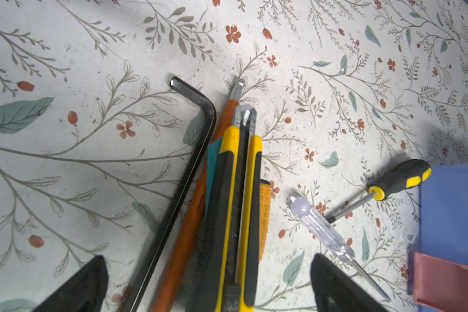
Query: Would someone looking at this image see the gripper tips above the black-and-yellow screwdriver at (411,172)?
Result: no
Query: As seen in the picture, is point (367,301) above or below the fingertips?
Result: below
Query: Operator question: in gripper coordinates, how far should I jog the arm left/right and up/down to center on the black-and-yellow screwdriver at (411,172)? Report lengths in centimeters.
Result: 22 centimeters right, 4 centimeters down
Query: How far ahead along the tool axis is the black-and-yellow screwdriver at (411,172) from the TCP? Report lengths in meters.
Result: 0.13 meters
